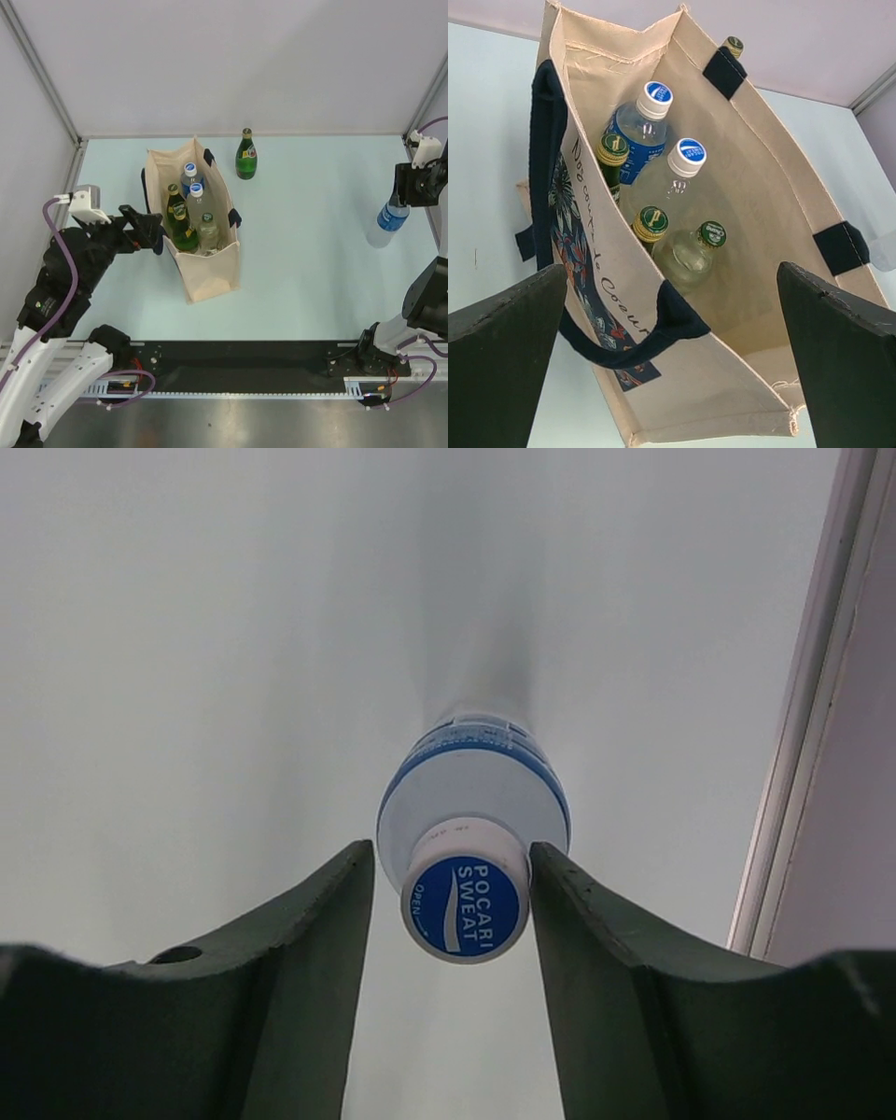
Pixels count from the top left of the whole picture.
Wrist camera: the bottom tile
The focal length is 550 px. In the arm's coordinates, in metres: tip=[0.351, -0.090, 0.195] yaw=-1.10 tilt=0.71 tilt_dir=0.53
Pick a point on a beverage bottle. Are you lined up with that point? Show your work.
Beverage bottle: pixel (473, 777)
Where the gripper would land if it went straight down: (450, 849)
Offset right in the image: about 0.006 m
Offset up in the image: about 0.018 m
Image right, in the arm's axes = (cos(yaw), sin(yaw)) = (cos(-1.10), sin(-1.10)) = (0.454, -0.891)
Image up, in the arm's axes = (-sin(yaw), cos(yaw)) = (0.891, 0.454)
Move = offset right * image right + offset up * image up = 0.006 * (0.454, -0.891) + 0.018 * (0.891, 0.454) = (0.019, 0.003) m
Target = tip + move = (0.351, -0.090) + (0.019, 0.003) = (0.370, -0.087) m
Distance to move = sqrt(0.019^2 + 0.003^2) = 0.019 m
Lined up (within 0.02 m)? 0.019 < 0.02, so yes
